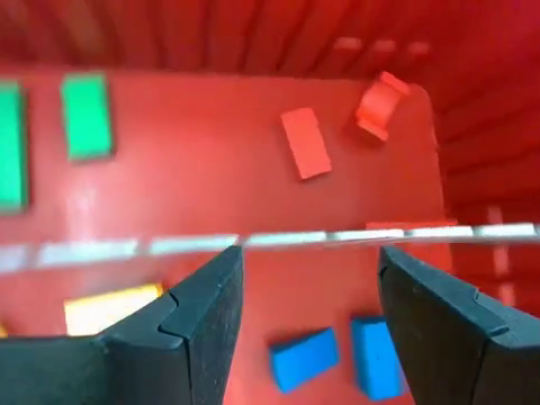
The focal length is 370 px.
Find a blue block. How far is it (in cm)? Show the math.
Position in the image: (303, 358)
Edge pixels: (299, 340), (311, 379)
Size in pixels = sqrt((311 - 299)**2 + (379 - 340)**2) = 41 px
Real size ~ 3.5 cm
Distance = focal length * real size / size in pixels = 370 * 3.5 / 41 = 31.6 cm
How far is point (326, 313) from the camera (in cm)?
32.1
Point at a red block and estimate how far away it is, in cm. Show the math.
Position in the image: (300, 123)
Edge pixels: (296, 110), (317, 174)
Size in pixels = sqrt((317 - 296)**2 + (174 - 110)**2) = 67 px
Real size ~ 5.9 cm
Distance = focal length * real size / size in pixels = 370 * 5.9 / 67 = 32.6 cm
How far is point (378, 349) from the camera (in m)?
0.301
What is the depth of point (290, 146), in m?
0.319
